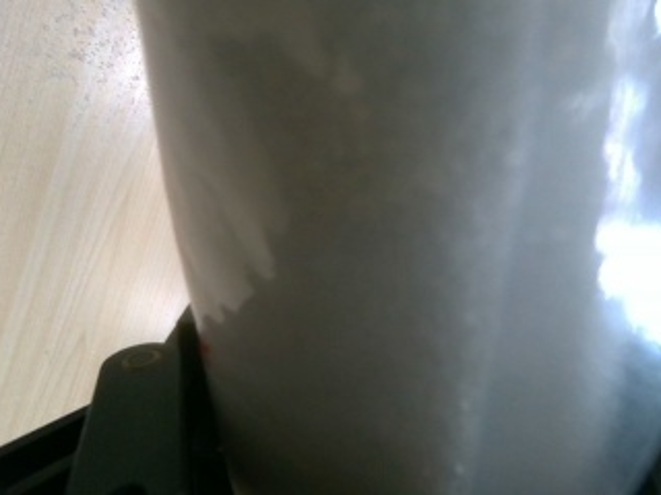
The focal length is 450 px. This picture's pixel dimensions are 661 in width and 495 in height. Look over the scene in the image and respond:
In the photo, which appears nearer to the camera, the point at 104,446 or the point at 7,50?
the point at 104,446

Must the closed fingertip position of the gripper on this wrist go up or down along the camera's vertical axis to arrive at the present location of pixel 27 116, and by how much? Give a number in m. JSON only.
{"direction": "up", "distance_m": 0.060}

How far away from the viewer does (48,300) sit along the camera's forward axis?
24.0 centimetres

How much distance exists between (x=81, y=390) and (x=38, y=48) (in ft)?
0.768

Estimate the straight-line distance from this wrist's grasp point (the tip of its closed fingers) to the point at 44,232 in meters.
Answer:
0.183

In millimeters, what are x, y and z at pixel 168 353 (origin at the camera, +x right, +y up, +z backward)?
(-28, -18, -77)

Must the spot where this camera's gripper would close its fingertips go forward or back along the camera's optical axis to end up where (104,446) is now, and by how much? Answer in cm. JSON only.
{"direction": "back", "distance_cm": 5.6}

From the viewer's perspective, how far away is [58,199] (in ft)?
0.716

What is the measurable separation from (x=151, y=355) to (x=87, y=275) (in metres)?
0.223

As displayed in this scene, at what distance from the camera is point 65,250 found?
0.238 metres

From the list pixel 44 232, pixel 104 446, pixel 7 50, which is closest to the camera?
pixel 104 446

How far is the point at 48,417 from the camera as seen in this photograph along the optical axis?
11.30 inches

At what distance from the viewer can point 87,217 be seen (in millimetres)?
245

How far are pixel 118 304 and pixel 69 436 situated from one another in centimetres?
27.1

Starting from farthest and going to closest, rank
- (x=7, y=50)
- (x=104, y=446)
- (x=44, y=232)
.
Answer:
(x=44, y=232) → (x=7, y=50) → (x=104, y=446)

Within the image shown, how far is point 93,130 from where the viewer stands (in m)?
0.223

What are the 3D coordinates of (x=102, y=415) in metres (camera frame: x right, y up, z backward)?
(-0.031, -0.023, -0.061)

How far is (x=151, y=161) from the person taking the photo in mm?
284

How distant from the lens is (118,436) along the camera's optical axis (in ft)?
0.189

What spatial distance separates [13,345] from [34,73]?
0.137 meters

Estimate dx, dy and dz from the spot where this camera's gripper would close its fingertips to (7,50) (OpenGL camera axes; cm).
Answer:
(-12.7, 7.8, -5.0)

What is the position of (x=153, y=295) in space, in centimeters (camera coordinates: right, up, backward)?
(-14.4, -3.9, -36.5)

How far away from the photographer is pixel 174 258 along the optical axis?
1.225 ft

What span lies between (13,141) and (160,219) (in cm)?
14.6

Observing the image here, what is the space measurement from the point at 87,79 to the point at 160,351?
0.589 feet
